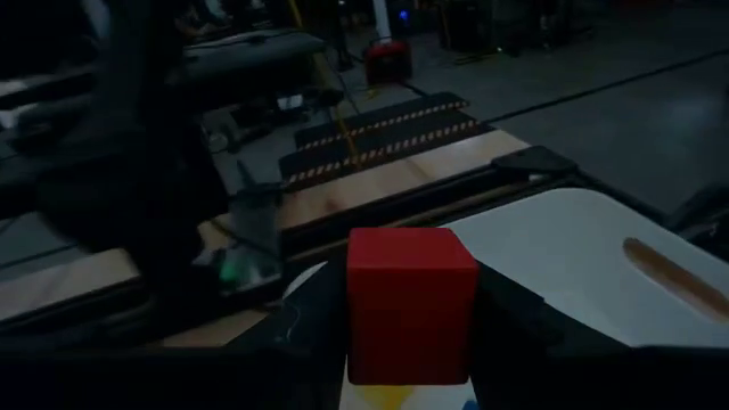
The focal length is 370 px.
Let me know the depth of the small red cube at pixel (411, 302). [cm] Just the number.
8.2
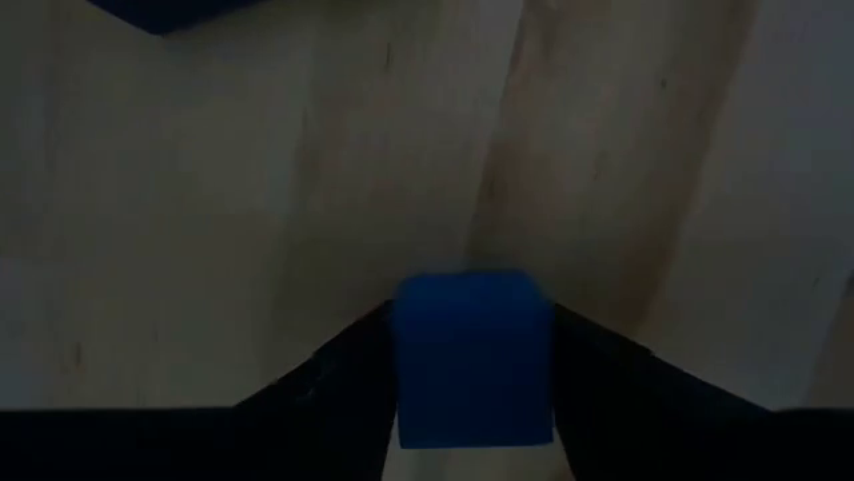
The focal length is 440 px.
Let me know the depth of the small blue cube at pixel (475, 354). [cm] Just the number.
8.7
